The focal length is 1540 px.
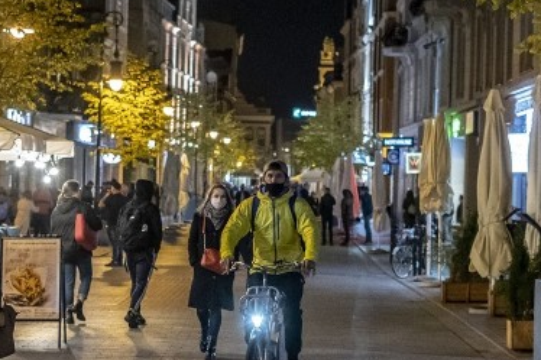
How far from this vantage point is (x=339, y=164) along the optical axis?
55.2 m

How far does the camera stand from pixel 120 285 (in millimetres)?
26672

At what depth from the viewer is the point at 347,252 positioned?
43259 millimetres

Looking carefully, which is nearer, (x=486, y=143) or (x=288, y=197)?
(x=288, y=197)

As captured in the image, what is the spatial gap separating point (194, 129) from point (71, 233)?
5668 cm

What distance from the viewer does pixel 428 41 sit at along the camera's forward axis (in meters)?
56.5

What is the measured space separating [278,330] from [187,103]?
67764mm

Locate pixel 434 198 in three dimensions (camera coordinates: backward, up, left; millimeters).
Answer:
(-27468, -335, -2914)

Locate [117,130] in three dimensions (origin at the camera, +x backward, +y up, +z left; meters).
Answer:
(-49.08, 1.57, 4.87)

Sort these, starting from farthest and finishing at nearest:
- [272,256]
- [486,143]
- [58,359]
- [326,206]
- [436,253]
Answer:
[326,206]
[436,253]
[486,143]
[58,359]
[272,256]

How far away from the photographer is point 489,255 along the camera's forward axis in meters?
20.2

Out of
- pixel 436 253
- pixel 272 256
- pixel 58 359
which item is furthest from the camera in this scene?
pixel 436 253

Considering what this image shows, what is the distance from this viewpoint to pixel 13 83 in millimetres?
29756

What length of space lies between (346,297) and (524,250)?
844cm

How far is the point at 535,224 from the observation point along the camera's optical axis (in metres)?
18.8

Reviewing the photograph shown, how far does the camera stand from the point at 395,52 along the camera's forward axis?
2642 inches

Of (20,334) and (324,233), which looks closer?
(20,334)

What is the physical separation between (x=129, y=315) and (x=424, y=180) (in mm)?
9834

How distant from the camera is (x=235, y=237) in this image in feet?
39.3

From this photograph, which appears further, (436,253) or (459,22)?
(459,22)

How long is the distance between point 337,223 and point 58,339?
1811 inches

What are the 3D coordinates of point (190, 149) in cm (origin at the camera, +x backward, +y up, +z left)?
(-7644, 151, 399)

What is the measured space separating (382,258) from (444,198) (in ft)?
39.1
